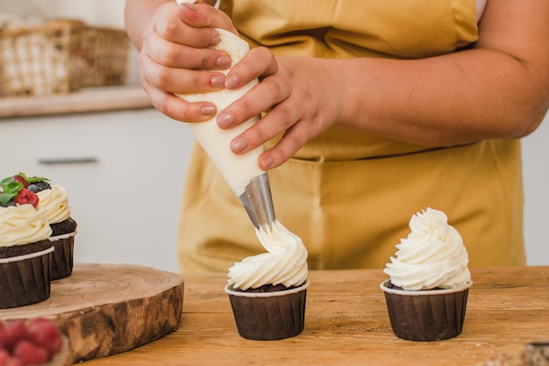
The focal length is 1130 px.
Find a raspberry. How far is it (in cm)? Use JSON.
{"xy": [45, 334], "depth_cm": 63.5}
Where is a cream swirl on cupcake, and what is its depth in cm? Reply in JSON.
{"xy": [430, 254], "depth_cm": 80.3}
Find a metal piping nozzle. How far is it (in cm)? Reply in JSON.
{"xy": [259, 202], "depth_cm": 81.2}
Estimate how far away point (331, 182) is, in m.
1.00
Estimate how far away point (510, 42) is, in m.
0.95
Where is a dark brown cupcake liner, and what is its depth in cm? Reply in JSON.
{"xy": [426, 312], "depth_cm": 78.4}
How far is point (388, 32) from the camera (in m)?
0.96
